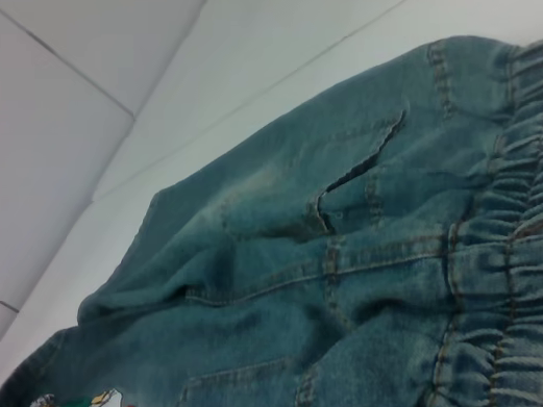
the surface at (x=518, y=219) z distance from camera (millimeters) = 238
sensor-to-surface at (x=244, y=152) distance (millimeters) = 555
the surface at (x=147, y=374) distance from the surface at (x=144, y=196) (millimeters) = 357
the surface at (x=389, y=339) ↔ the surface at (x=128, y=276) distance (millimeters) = 362
